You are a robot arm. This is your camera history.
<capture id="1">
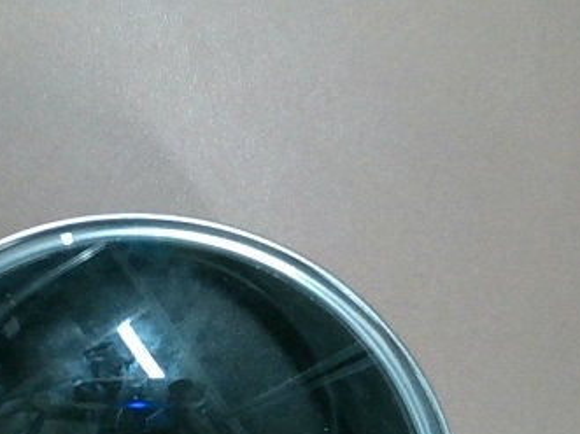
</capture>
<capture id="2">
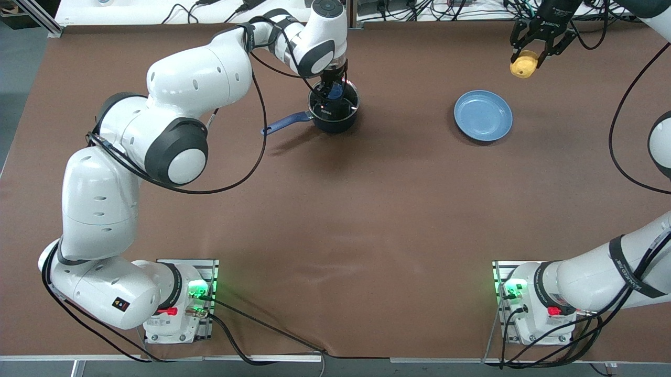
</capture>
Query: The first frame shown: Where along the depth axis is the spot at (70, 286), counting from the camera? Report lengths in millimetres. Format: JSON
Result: {"value_mm": 176}
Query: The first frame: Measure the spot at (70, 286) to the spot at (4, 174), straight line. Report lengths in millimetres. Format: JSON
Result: {"value_mm": 91}
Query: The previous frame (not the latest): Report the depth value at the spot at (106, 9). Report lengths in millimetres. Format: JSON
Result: {"value_mm": 254}
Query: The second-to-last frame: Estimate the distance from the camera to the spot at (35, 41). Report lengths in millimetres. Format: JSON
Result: {"value_mm": 249}
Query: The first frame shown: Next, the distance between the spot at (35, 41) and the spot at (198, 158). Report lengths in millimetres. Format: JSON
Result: {"value_mm": 75}
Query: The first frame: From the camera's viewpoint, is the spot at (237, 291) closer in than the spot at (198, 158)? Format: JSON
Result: {"value": true}
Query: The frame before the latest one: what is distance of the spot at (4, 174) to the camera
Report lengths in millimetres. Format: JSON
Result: {"value_mm": 244}
